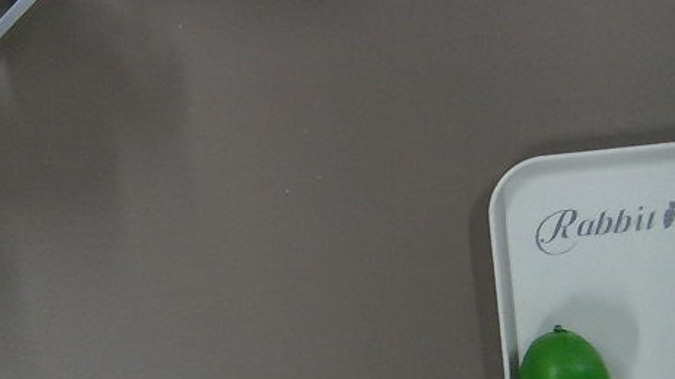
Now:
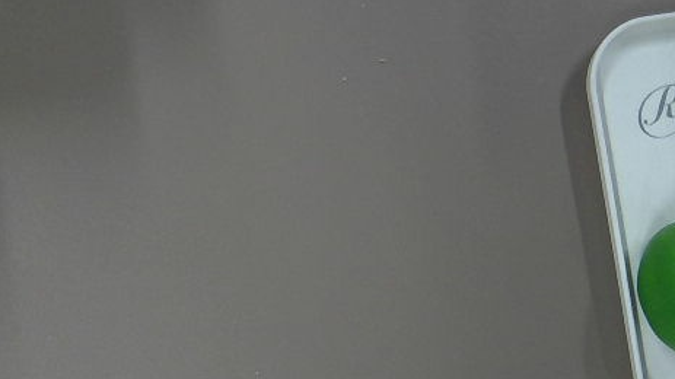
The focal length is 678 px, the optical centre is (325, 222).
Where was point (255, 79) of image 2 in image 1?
[216, 189]
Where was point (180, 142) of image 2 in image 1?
[154, 237]
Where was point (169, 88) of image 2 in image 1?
[148, 194]
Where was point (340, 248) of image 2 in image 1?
[278, 328]
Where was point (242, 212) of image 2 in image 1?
[201, 294]
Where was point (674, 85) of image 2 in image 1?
[570, 210]
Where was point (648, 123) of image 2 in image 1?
[544, 241]
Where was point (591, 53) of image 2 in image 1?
[495, 182]
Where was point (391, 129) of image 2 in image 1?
[324, 234]
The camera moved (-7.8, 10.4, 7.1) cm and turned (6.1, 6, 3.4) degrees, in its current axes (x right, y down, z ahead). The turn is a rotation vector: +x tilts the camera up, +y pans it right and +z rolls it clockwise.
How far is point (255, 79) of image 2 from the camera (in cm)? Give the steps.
Match in image 1: (216, 189)
Lens distortion: small
With the camera's turn undone = (216, 189) rotated by (-6.1, -6, -3.4) degrees = (142, 270)
Parallax in y = 270 - 79 = 191 px
Pixels from centre = 270 - 222 = 48 px
Depth = (focal length * move down - pixels from centre * move ahead) / parallax = (678 * 10.4 - 48 * 7.1) / 191 = (7051.2 - 340.8) / 191 = 6710.4 / 191 = 35.1 cm
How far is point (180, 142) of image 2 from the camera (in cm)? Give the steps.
Match in image 1: (154, 237)
Lens distortion: small
With the camera's turn undone = (154, 237) rotated by (-6.1, -6, -3.4) degrees = (78, 324)
Parallax in y = 324 - 142 = 182 px
Pixels from centre = 324 - 222 = 102 px
Depth = (focal length * move down - pixels from centre * move ahead) / parallax = (678 * 10.4 - 102 * 7.1) / 182 = (7051.2 - 724.2) / 182 = 6327 / 182 = 34.8 cm
